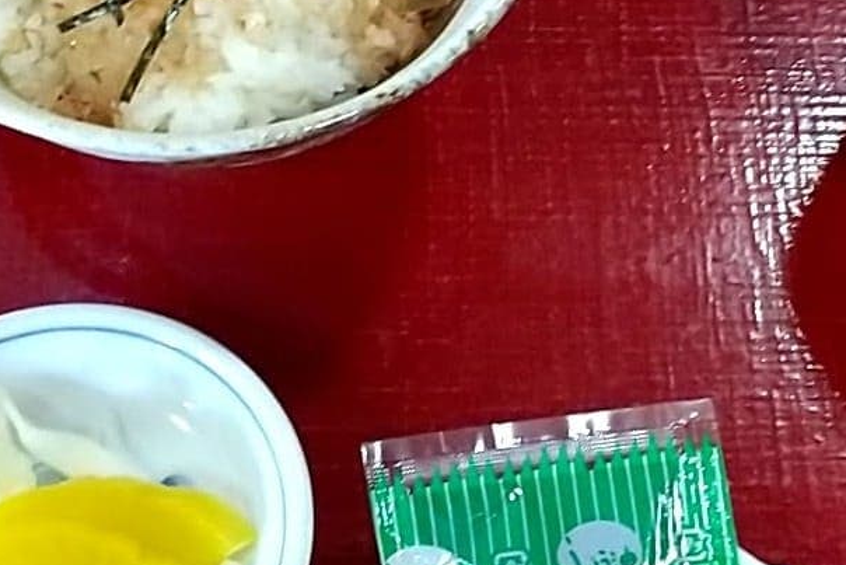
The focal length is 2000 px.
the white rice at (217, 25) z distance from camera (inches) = 16.0
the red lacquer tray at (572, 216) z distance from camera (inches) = 17.1
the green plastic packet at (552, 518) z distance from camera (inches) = 15.1
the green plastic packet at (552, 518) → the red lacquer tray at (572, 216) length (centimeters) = 7.8
